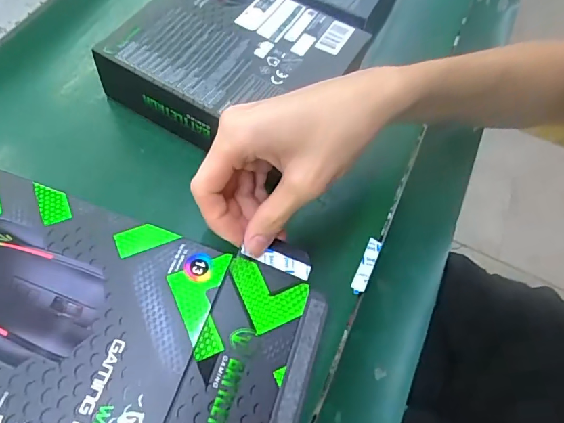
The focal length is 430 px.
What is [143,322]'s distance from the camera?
0.788 feet

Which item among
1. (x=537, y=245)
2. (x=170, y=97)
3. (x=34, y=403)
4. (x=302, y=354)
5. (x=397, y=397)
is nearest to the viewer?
(x=34, y=403)

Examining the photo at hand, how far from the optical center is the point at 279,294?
0.879 feet

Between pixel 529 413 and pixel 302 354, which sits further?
pixel 529 413

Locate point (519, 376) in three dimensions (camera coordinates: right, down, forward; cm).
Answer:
(20.1, 14.1, 39.3)

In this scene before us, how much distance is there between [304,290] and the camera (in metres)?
0.27

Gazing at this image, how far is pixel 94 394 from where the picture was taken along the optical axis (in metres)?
0.22

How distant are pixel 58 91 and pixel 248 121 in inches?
9.88

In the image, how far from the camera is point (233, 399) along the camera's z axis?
237 mm

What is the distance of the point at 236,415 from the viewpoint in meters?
0.23

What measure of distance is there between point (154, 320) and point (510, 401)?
0.32 meters

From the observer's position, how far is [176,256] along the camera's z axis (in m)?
0.26

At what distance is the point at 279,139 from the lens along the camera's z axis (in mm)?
236

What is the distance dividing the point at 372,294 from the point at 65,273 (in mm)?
211

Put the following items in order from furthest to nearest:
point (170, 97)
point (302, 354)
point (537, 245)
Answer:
point (537, 245) > point (170, 97) > point (302, 354)

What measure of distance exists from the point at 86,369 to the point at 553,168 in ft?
4.62

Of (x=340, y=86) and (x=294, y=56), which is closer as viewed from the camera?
(x=340, y=86)

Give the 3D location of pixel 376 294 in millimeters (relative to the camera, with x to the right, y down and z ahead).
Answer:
(68, 61, 328)

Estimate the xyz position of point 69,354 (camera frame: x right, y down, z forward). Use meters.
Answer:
(-0.115, 0.077, 0.226)

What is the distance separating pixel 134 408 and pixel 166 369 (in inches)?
0.96

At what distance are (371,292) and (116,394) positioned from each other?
0.620 feet

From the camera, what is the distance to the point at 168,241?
26.5 cm

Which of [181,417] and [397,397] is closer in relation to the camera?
[181,417]
